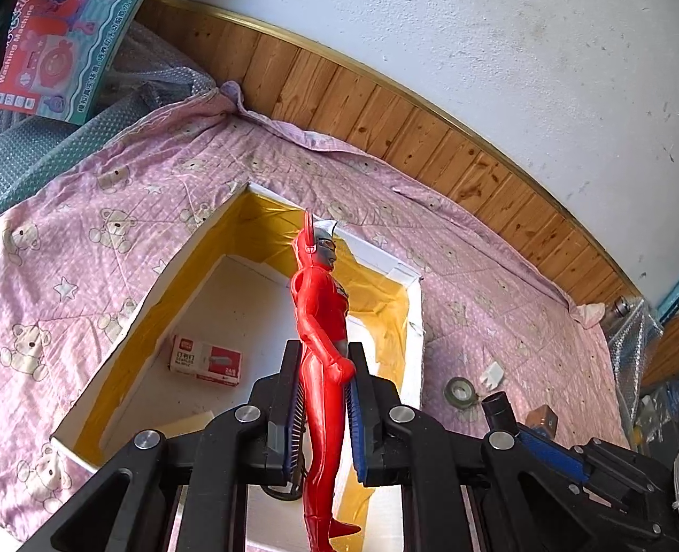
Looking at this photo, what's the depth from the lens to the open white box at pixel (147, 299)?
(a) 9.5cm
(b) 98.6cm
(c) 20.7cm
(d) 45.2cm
c
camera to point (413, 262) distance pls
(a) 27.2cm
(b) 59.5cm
b
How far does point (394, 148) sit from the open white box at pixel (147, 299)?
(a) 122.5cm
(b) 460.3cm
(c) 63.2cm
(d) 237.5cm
c
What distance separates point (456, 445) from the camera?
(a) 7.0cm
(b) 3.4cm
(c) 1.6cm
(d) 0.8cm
a
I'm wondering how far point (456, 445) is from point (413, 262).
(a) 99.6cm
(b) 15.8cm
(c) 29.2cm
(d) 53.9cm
d
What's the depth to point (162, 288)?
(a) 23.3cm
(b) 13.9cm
a
